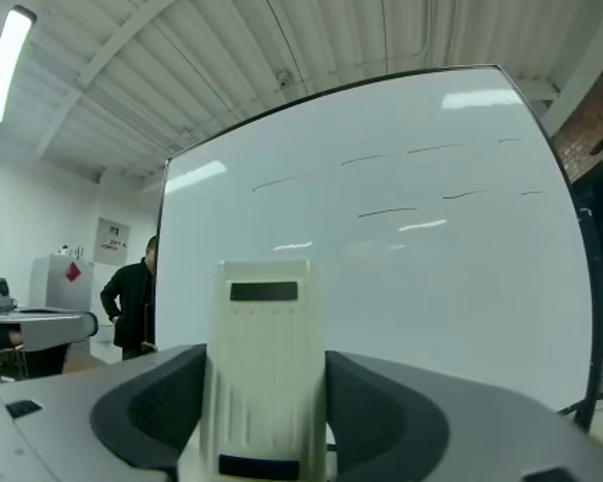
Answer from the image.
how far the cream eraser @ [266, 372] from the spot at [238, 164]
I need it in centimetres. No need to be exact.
about 60 centimetres
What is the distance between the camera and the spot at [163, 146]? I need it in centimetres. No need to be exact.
about 198 centimetres
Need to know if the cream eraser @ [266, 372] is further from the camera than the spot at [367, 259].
no
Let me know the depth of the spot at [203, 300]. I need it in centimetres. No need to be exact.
about 51 centimetres
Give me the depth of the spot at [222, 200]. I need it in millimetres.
about 568 millimetres
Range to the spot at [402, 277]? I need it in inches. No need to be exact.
about 15 inches
